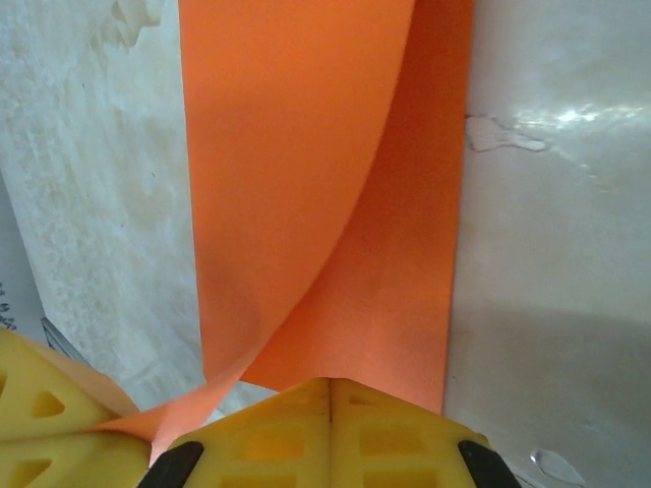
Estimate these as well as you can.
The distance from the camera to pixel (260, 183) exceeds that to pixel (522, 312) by 2 in.
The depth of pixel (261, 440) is 3 in.
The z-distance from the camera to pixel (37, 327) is 25 in.
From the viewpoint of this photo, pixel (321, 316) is 5 in away.
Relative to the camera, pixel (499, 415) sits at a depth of 4 in.
